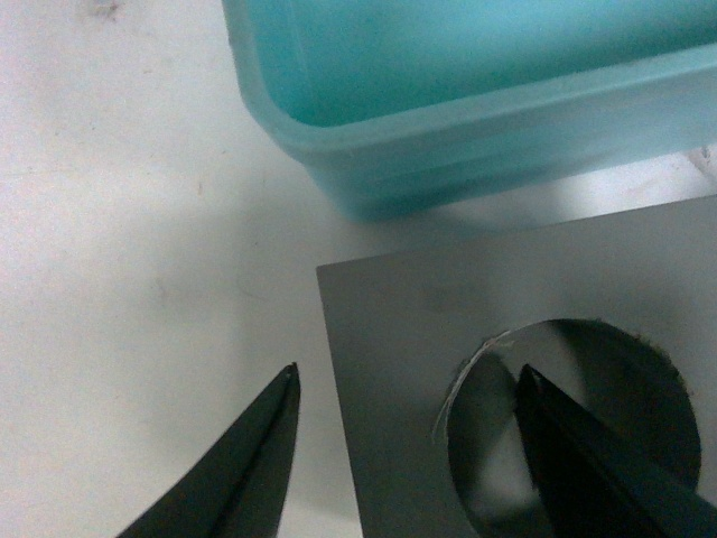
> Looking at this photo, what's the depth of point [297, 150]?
~0.075 m
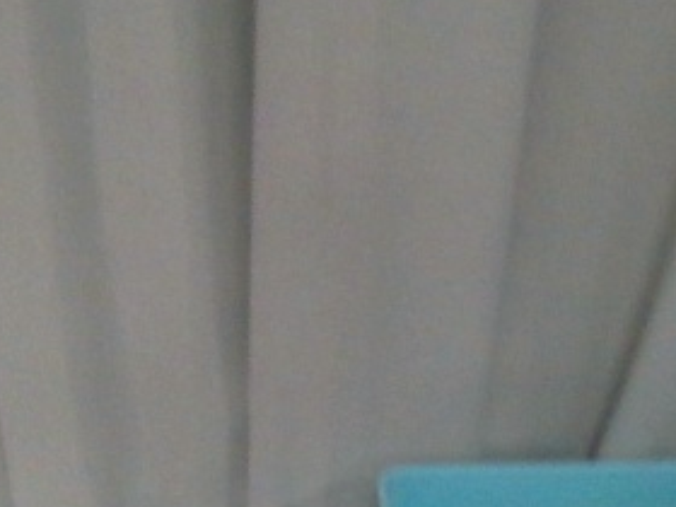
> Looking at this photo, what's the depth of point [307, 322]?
~0.407 m
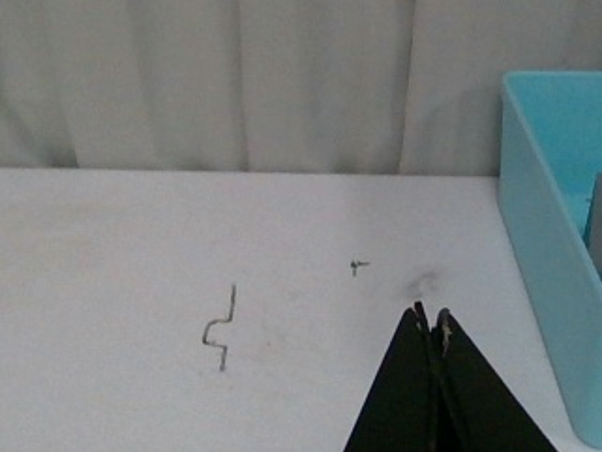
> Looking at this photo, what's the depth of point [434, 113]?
~0.540 m
